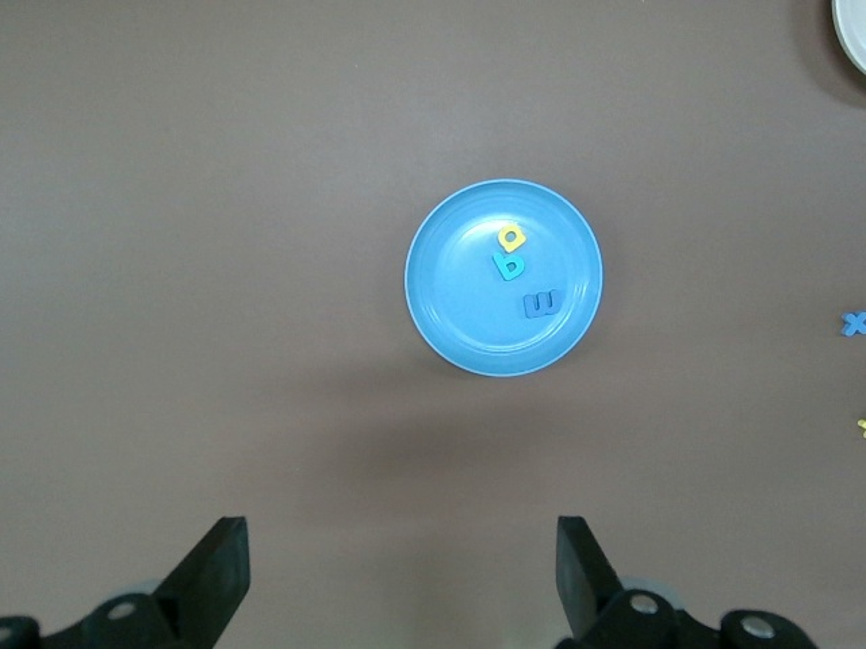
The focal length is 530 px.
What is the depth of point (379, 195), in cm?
53.2
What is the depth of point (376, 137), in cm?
52.2
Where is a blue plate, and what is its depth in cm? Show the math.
Location: (504, 264)
Opposite edges: (405, 278), (601, 278)
Size in pixels = 601 − 405 = 196 px
Actual size ≈ 19.6 cm
Distance from the camera = focal length × actual size / size in pixels = 530 × 19.6 / 196 = 53.0 cm
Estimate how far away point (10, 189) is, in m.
0.532
